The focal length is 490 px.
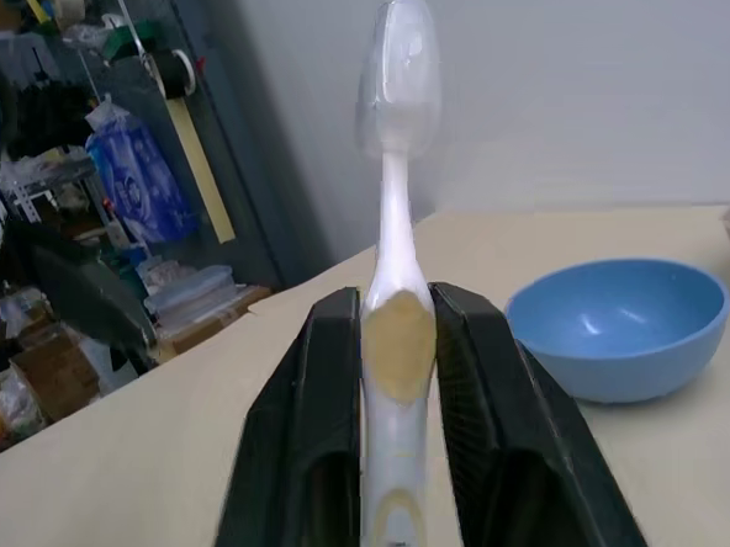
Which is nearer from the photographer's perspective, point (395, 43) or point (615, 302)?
point (395, 43)

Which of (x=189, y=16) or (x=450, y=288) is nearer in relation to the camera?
(x=450, y=288)

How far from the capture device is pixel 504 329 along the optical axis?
0.08m

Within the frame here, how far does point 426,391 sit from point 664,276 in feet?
1.03

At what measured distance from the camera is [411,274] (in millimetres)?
90

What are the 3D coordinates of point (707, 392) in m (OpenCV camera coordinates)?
(0.206, 0.072, 0.286)

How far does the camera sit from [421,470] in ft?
0.28

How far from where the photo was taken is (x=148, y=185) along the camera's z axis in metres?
1.17

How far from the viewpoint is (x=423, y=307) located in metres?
0.09

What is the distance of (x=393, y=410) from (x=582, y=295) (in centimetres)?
31.9

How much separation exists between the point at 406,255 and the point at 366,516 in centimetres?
4.7

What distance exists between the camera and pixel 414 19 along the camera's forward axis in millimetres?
124

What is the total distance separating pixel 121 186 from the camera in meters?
1.19

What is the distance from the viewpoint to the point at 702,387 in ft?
0.95

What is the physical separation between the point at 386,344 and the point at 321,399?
0.02 metres

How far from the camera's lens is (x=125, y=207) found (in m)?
1.21

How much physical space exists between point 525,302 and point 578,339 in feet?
0.16

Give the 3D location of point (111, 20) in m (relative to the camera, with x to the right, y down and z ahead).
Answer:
(-0.542, -0.542, 1.041)

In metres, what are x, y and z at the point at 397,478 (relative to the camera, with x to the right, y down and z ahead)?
(0.006, 0.035, 0.083)

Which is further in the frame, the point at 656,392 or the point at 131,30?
the point at 131,30

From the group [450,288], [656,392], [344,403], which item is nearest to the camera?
[344,403]

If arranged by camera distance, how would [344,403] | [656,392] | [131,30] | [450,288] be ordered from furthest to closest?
[131,30] > [656,392] > [450,288] > [344,403]
